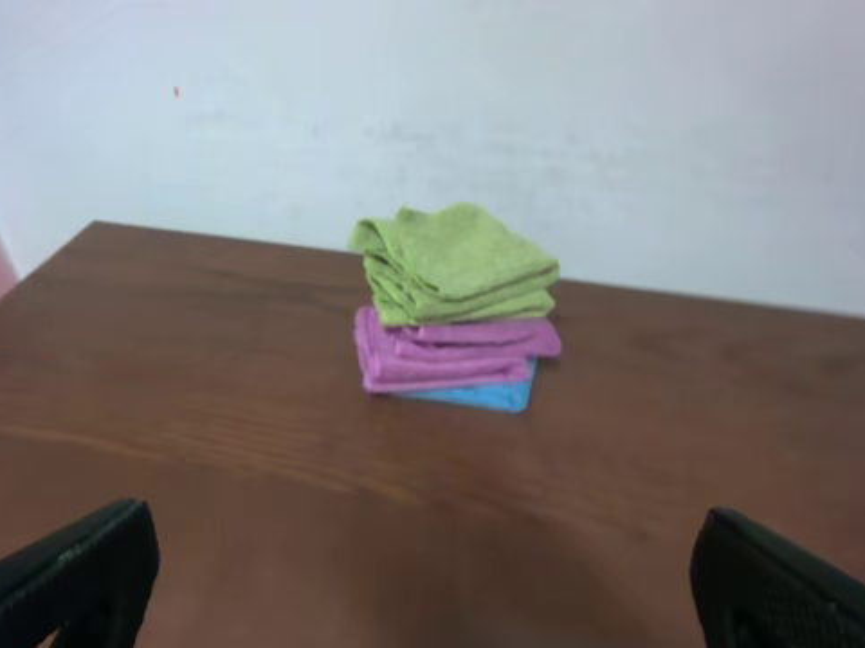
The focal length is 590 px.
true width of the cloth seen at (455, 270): 0.168m
